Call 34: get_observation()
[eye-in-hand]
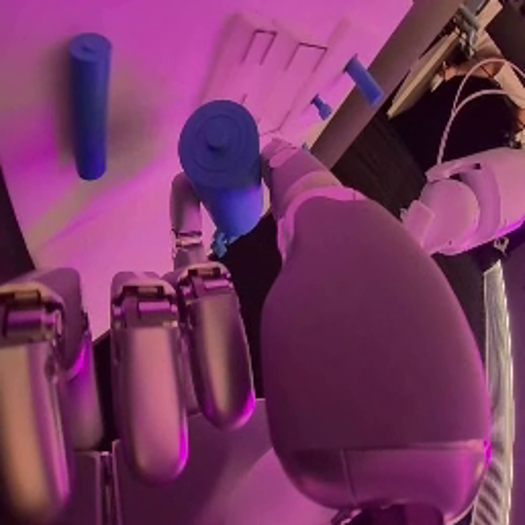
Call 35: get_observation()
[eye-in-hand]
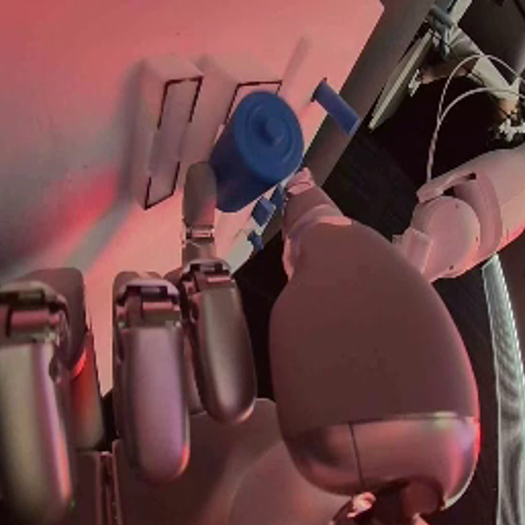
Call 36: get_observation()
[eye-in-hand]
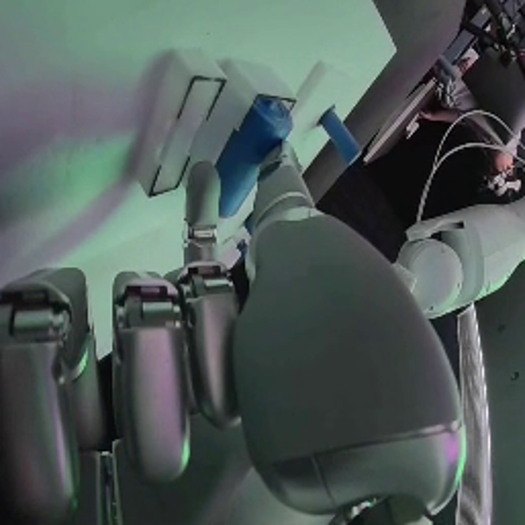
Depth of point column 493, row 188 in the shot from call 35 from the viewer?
~27.1 centimetres

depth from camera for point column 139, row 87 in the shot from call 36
~8.3 centimetres

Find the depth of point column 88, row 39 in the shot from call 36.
~5.7 centimetres

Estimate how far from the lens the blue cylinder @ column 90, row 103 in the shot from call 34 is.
~7.4 centimetres

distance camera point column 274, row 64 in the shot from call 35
~14.4 centimetres

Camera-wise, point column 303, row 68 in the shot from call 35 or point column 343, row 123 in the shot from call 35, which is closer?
Point column 303, row 68 in the shot from call 35

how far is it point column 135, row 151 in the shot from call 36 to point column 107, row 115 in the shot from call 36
~2.5 centimetres

